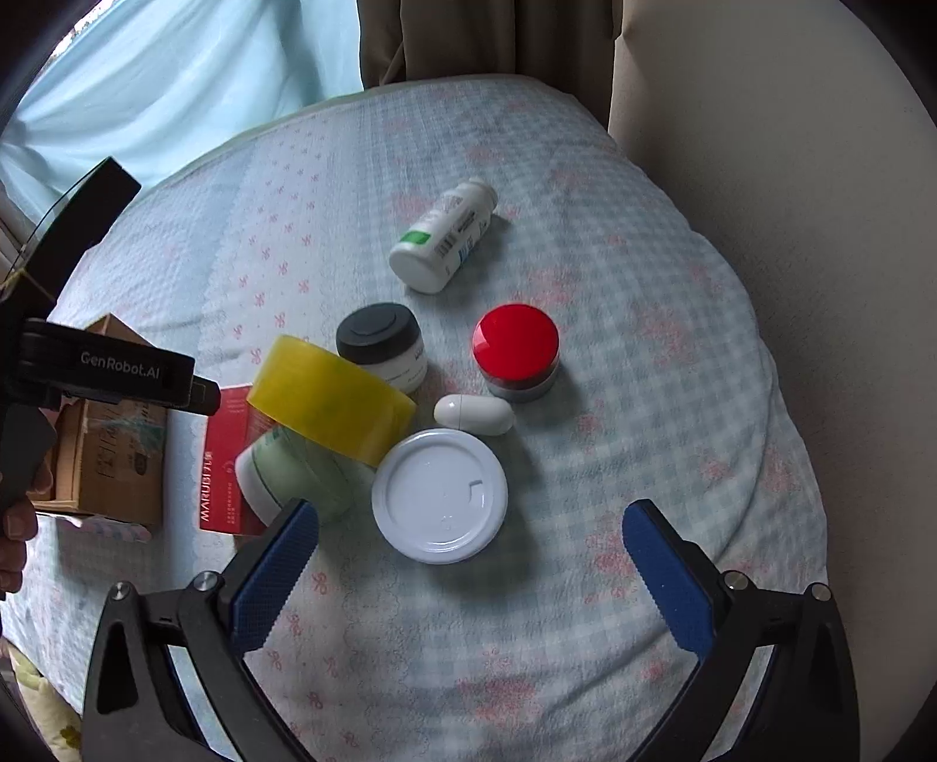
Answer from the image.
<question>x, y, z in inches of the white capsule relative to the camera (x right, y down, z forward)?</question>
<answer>(0.1, 0.2, 7.7)</answer>
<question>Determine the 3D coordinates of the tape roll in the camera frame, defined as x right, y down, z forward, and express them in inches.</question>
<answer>(-2.6, 0.0, 6.3)</answer>
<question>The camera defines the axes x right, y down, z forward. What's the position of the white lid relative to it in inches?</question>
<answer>(-0.6, 1.8, 6.8)</answer>
